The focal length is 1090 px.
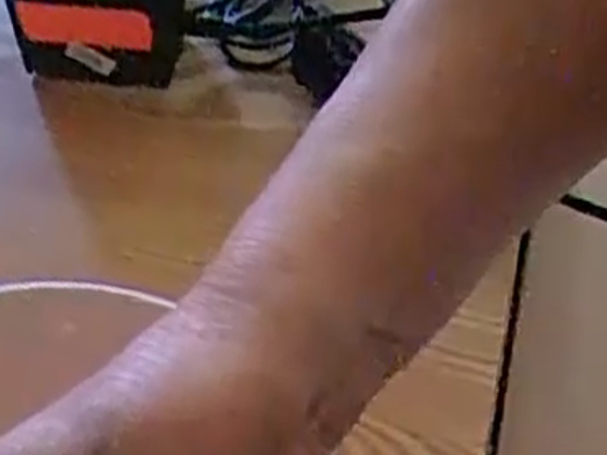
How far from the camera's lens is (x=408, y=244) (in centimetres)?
28.6

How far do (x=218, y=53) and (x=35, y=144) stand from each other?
0.104 meters

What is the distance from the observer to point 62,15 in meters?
0.527

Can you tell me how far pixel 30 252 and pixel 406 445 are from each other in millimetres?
197

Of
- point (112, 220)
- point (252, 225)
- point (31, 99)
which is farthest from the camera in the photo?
point (31, 99)

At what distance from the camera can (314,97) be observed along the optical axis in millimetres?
558

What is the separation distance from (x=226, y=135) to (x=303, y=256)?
0.979ft

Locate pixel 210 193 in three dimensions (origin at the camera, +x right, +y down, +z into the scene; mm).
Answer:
(-45, -16, 521)

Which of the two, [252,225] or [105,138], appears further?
[105,138]

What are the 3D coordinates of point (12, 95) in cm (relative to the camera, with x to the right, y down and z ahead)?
(-15.1, -6.8, 56.3)

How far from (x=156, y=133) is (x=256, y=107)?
0.173 feet

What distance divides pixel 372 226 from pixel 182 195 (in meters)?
0.252

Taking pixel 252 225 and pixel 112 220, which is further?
pixel 112 220

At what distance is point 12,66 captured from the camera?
1.866 ft

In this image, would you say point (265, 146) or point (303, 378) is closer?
point (303, 378)

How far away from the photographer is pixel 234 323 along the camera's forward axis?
0.234 meters

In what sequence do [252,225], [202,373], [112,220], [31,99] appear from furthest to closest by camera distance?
1. [31,99]
2. [112,220]
3. [252,225]
4. [202,373]

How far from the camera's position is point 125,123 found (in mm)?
542

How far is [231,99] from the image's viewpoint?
55.4cm

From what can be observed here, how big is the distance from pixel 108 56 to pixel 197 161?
0.241ft

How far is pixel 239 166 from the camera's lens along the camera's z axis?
20.88 inches

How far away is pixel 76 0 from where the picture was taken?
0.522 metres

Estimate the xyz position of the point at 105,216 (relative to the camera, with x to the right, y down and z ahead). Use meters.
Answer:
(-0.093, -0.005, 0.513)
